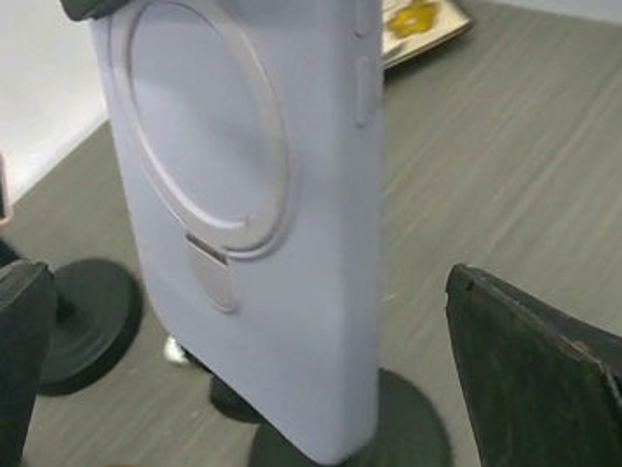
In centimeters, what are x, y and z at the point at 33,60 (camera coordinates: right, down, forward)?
(-27.0, -16.9, 64.2)

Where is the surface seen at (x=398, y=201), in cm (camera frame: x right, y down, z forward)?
(6.0, -2.3, 47.9)

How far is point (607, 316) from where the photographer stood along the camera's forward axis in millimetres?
380

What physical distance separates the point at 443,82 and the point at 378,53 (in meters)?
0.459

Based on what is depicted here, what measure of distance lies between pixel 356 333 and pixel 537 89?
0.426 meters

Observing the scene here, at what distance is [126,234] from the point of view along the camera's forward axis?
552 mm

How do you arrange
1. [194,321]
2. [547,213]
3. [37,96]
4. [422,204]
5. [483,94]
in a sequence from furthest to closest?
1. [37,96]
2. [483,94]
3. [422,204]
4. [547,213]
5. [194,321]

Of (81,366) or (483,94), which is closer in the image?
(81,366)

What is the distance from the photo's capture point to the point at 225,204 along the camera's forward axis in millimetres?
131

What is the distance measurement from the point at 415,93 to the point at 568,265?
0.656 feet

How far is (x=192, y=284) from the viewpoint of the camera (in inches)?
6.29

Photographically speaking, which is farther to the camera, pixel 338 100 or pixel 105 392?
pixel 105 392

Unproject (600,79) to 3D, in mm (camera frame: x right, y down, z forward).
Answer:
(203, -109, 488)

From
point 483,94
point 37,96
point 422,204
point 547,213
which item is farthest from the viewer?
point 37,96

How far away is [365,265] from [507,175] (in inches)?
14.44

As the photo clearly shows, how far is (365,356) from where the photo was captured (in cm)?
13.0

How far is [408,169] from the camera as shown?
1.622 ft

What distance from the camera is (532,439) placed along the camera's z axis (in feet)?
0.359

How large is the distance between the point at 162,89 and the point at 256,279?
0.041m

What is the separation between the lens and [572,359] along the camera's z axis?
9.5 cm

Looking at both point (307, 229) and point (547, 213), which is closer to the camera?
point (307, 229)

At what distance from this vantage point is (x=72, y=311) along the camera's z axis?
1.604 ft

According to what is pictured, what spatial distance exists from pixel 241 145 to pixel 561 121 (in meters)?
0.408
